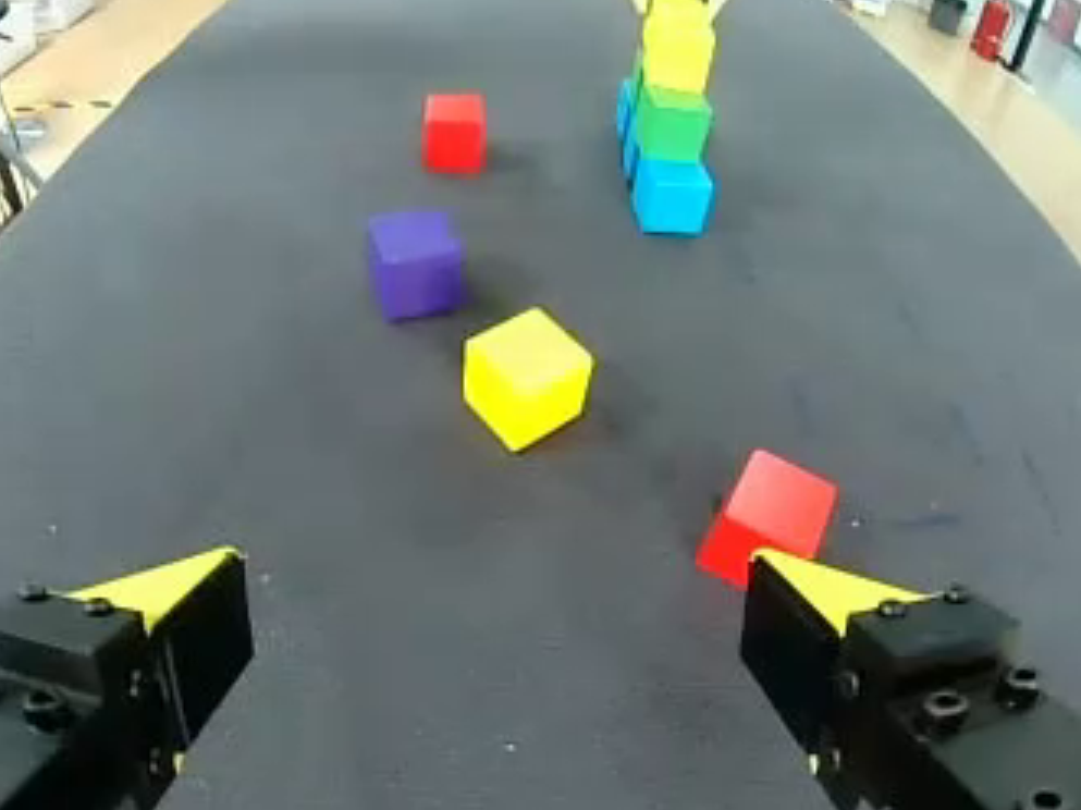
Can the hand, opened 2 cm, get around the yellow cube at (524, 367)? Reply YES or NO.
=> NO
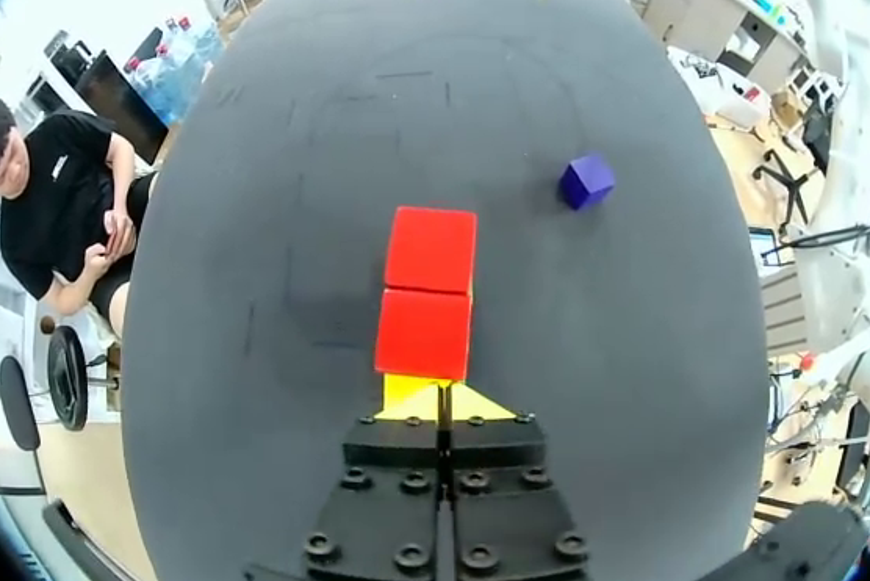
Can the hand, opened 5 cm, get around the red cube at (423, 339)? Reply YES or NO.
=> YES
